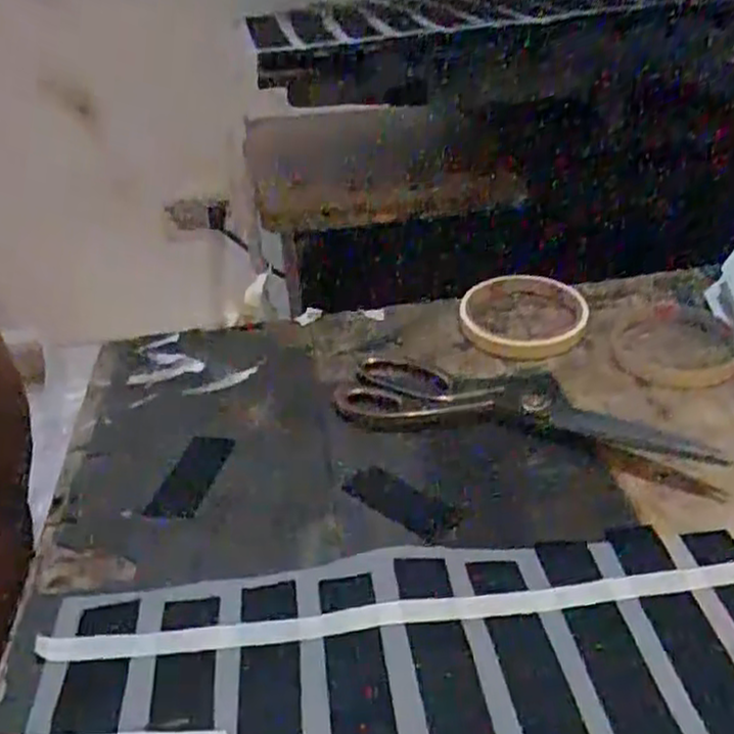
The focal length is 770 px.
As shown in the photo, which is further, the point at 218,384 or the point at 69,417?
the point at 69,417

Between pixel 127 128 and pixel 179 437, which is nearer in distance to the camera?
pixel 179 437

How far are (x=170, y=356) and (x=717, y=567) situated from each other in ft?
1.190

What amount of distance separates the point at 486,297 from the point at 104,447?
287 millimetres

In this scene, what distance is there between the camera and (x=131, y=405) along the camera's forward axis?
1.602ft

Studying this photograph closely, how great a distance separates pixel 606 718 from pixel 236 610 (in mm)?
168

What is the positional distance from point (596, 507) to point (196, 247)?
2.596ft

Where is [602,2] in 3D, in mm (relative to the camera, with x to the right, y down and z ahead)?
(112, -174, 369)

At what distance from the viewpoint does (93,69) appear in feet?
2.632

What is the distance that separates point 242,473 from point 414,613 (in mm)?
140

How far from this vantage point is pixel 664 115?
0.484 metres

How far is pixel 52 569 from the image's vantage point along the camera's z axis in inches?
14.59

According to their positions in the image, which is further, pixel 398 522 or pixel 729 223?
pixel 729 223

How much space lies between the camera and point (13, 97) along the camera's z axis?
0.870m

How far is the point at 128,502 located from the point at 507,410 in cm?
22.2

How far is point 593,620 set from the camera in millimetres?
347

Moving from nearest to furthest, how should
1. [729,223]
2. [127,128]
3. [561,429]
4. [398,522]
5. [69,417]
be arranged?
[398,522] < [561,429] < [729,223] < [127,128] < [69,417]

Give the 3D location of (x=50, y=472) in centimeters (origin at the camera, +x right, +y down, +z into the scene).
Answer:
(-43.9, 14.7, 107.3)

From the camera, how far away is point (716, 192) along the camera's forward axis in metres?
0.556

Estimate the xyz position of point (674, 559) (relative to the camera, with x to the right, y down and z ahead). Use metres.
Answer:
(0.150, 0.094, 0.378)

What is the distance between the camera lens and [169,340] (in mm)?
552

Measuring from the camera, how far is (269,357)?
1.724 feet

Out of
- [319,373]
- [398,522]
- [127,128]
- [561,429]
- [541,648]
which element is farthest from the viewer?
[127,128]
